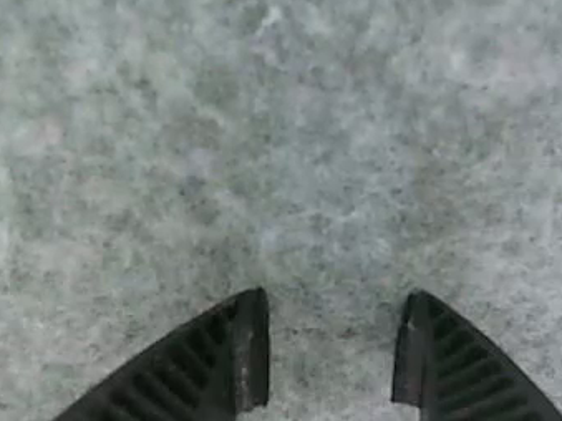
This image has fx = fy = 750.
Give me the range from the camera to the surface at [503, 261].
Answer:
Somewhere near 4.4 inches.
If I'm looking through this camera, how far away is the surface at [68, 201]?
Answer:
Maybe 4.3 inches.
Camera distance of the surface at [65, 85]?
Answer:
Estimated at 4.1 inches.
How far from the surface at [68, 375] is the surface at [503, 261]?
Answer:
Approximately 2.7 inches.
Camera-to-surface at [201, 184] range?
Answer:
It's about 4.3 inches away.
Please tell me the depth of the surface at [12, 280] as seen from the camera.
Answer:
That's 4.4 inches.
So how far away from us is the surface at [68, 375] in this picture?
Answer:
About 4.6 inches from the camera.
